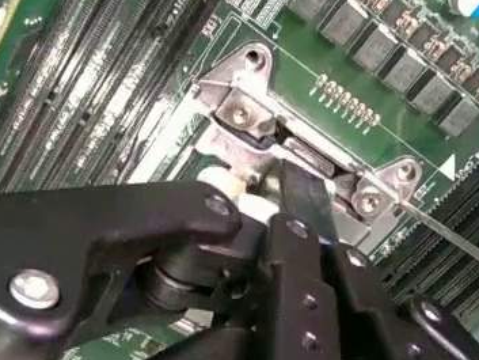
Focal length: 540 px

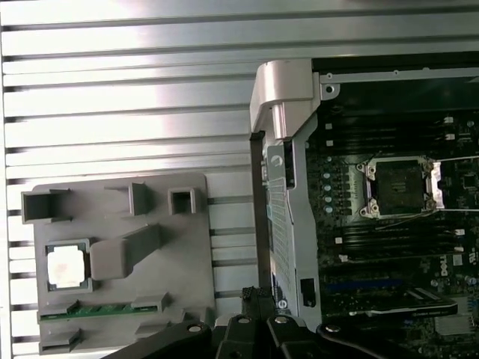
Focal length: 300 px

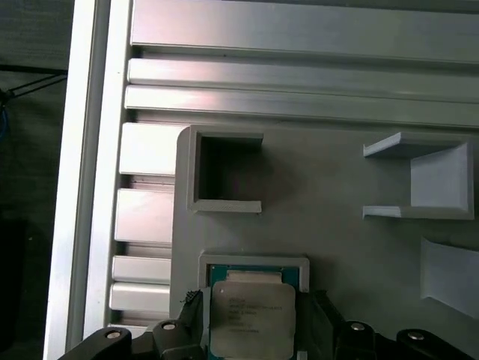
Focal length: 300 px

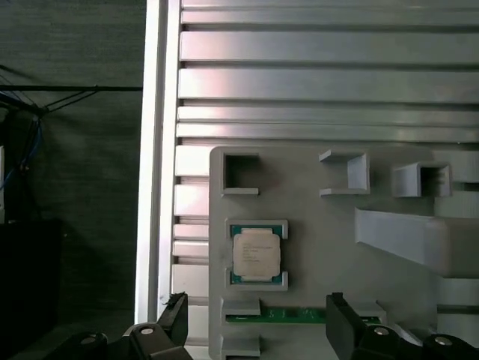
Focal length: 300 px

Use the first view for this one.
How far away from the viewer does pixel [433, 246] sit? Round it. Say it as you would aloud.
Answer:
Seventeen centimetres
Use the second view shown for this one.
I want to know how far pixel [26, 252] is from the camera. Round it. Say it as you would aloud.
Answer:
Thirty-seven centimetres
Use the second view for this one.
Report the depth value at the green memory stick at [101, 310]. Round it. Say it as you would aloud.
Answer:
Thirty-five centimetres
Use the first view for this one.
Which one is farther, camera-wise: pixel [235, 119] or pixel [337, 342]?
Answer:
Pixel [235, 119]
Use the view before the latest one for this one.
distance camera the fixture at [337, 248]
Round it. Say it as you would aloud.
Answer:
Seventeen centimetres
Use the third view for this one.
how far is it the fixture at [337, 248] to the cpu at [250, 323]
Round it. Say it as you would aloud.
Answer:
Six centimetres
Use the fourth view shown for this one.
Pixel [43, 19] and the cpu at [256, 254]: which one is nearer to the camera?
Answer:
The cpu at [256, 254]
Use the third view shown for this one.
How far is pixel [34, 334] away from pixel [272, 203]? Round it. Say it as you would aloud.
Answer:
One hundred eighteen centimetres
